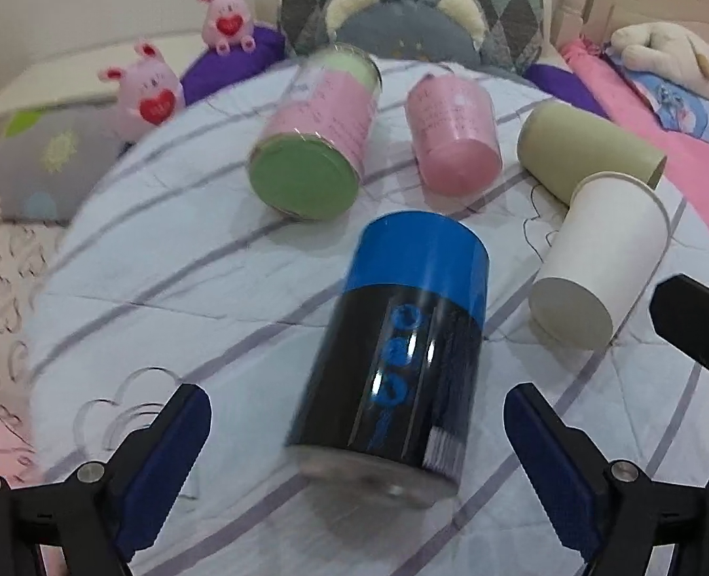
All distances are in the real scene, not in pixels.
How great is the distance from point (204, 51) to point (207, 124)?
1.916ft

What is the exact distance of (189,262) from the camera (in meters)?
0.217

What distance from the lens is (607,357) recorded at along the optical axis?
196 millimetres

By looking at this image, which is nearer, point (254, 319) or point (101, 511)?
point (101, 511)

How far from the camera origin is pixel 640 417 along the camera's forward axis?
17.3cm

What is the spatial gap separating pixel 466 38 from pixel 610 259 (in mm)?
787

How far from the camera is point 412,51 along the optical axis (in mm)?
735

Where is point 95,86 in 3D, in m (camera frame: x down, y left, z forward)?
(-0.553, 0.719, 0.843)

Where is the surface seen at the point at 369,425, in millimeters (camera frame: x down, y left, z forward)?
(40, -4, 114)

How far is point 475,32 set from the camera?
2.435 ft

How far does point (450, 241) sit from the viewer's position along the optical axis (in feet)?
0.525

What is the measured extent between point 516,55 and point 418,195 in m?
0.828

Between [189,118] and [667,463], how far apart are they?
42.5 cm

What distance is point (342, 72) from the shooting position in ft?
0.788

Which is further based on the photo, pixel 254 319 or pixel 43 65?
pixel 43 65

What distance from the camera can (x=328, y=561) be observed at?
135 mm

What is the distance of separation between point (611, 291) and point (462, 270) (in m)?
0.082

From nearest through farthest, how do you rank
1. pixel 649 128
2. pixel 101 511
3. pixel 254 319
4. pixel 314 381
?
pixel 101 511 < pixel 314 381 < pixel 254 319 < pixel 649 128

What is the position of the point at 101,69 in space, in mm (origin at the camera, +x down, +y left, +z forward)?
(-660, 773, 915)

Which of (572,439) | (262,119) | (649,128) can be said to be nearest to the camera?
(572,439)

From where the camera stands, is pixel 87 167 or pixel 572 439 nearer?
pixel 572 439

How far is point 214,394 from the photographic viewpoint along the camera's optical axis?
6.84 inches
